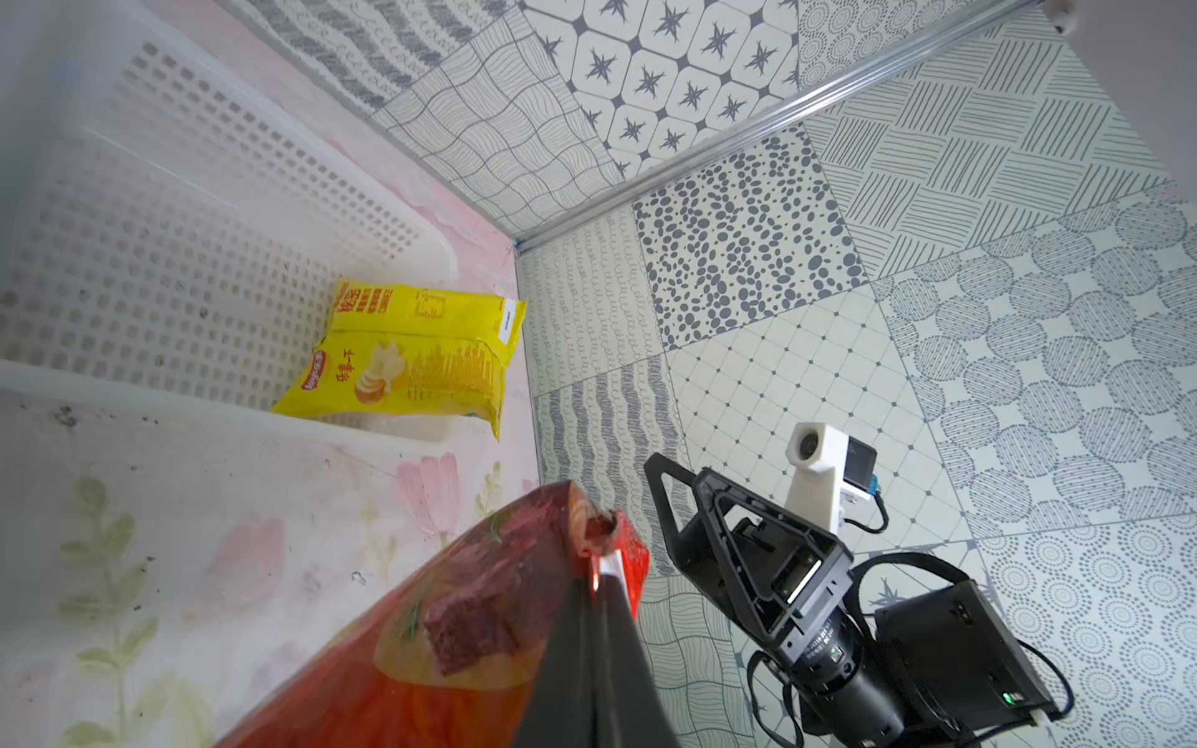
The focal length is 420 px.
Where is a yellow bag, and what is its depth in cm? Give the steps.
Pixel: (413, 351)
Endpoints: (393, 413), (407, 286)
Span in pixels = sqrt((407 - 393)^2 + (413 - 286)^2) = 128 px
Actual span: about 13.4 cm
Distance from the camera = focal length * actual span / span in pixels = 420 * 13.4 / 128 = 44.0 cm
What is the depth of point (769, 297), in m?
0.72
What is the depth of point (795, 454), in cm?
30.8
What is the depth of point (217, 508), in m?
0.34
